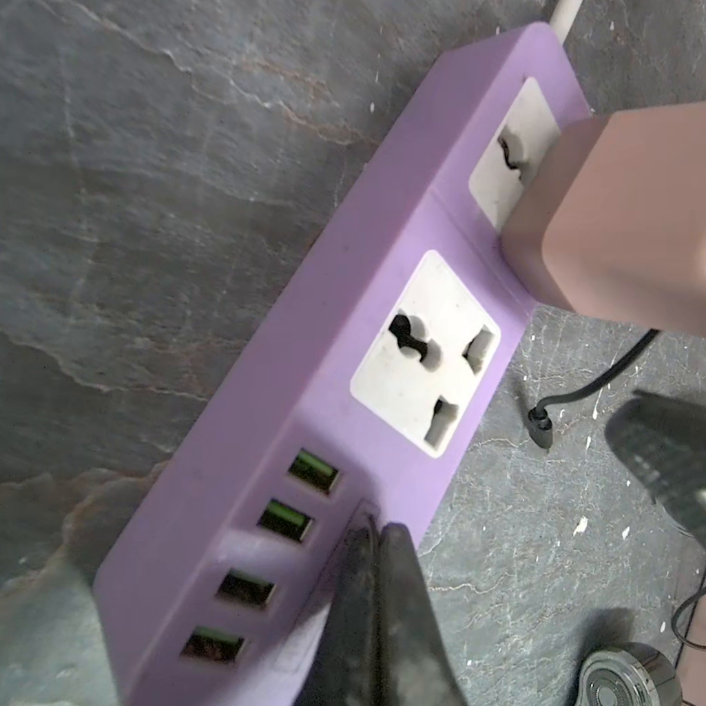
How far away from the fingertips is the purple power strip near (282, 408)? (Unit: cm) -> 3.7 cm
